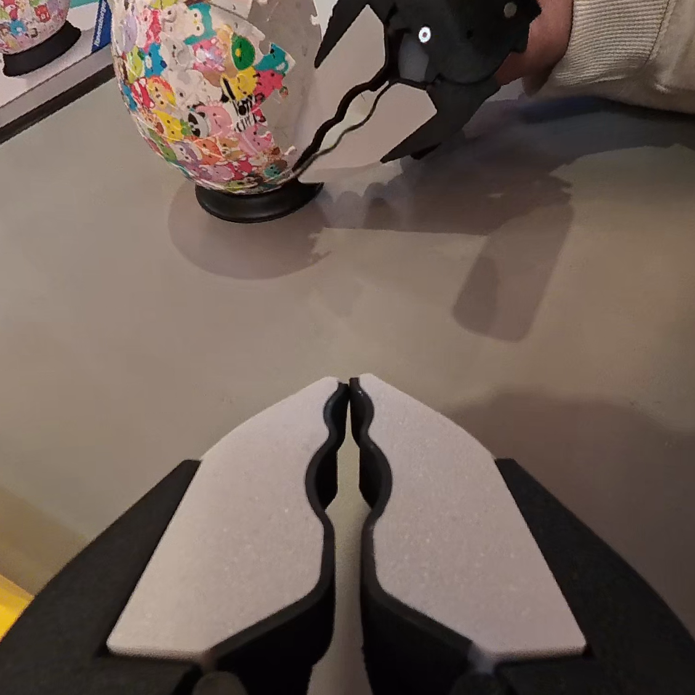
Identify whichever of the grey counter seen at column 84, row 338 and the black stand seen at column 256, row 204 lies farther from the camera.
the black stand

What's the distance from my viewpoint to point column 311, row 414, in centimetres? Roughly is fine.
about 11 centimetres

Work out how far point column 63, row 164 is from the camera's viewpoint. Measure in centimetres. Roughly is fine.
about 41 centimetres

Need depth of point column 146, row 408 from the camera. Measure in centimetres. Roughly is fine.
about 26 centimetres

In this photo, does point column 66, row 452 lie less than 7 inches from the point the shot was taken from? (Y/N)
N

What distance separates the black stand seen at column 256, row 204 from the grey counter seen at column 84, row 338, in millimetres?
about 137 millimetres

